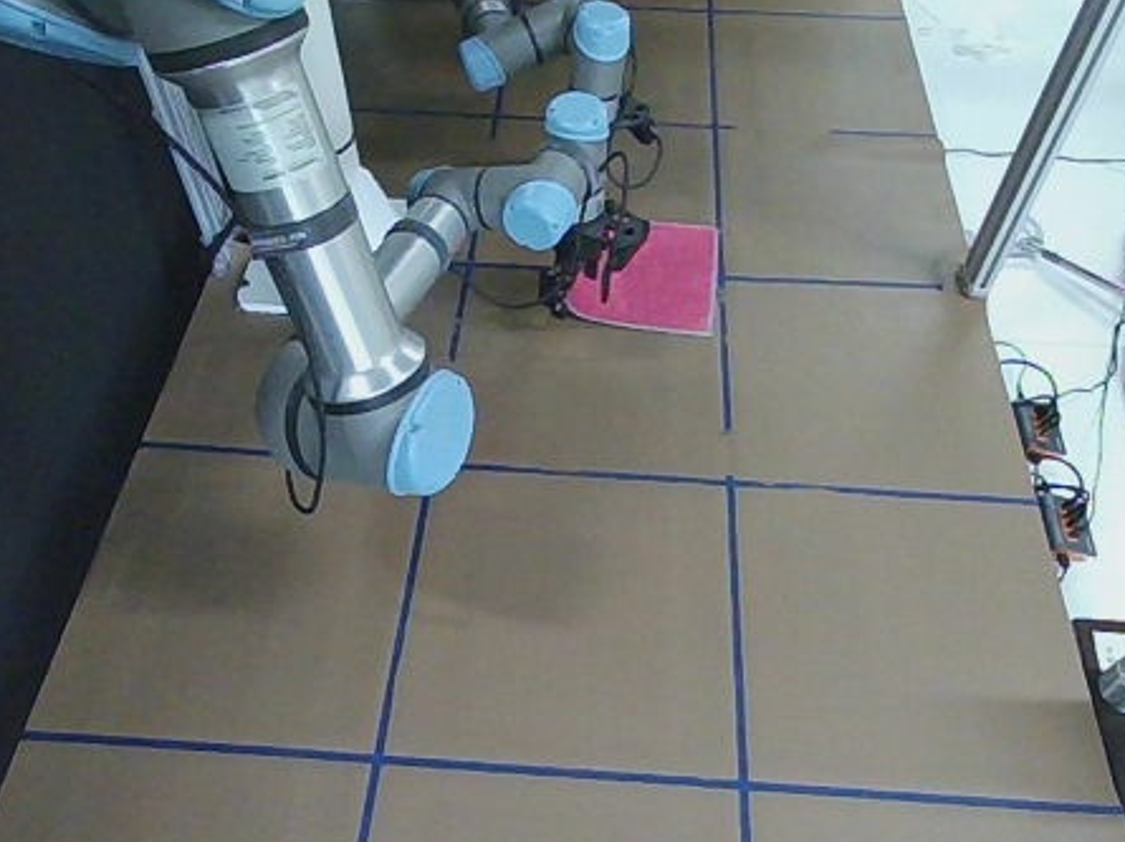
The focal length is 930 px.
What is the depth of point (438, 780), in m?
1.007
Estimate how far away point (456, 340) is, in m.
1.386
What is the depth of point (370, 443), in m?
0.829
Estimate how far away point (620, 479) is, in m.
1.231
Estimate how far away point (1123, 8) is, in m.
1.058
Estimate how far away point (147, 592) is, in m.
1.133
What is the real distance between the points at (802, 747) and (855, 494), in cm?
36.2
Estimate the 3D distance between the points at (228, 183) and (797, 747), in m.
0.800
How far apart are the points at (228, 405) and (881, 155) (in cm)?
118.6
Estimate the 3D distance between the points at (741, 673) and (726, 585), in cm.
11.9
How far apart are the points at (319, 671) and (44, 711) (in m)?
0.307
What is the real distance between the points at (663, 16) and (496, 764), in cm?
159.5
